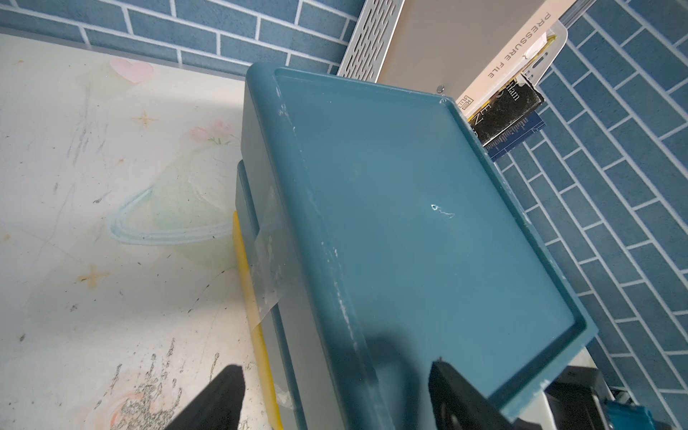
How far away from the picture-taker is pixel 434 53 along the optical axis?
0.286m

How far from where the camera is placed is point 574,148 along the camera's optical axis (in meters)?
0.561

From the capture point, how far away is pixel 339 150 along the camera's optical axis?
0.139m

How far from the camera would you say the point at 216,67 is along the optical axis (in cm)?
45.7

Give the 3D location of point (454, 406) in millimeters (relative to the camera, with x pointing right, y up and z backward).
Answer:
(36, -51, -74)

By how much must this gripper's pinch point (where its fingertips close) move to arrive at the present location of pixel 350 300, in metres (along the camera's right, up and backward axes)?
(0.005, 0.023, -0.002)

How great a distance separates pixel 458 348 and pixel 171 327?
0.281m

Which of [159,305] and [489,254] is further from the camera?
[159,305]

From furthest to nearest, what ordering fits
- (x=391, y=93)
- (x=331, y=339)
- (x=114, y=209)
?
(x=114, y=209) → (x=391, y=93) → (x=331, y=339)

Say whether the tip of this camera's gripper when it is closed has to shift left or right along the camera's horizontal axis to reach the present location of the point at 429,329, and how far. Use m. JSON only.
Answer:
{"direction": "right", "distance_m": 0.042}

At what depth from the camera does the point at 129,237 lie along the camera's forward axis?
0.914 ft

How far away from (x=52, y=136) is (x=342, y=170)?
1.281 ft

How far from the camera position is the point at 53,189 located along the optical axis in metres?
0.270

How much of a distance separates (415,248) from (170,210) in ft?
1.026

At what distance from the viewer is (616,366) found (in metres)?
0.536

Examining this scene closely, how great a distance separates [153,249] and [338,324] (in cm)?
28.8

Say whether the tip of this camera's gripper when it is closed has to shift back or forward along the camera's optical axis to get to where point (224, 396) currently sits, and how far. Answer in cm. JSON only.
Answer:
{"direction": "back", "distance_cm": 2.0}

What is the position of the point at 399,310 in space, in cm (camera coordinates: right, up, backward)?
(2.8, -3.5, -10.9)

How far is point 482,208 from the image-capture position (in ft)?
0.572

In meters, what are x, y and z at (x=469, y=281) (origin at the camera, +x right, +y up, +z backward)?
(0.076, -0.028, -0.137)

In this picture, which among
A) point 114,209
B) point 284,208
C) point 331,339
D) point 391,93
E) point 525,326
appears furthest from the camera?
point 114,209

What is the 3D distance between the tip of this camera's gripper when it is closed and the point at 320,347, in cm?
0.9

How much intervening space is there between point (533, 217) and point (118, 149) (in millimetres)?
877

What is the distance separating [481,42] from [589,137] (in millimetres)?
516

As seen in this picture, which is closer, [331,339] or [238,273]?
[331,339]

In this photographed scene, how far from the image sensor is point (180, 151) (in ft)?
1.138
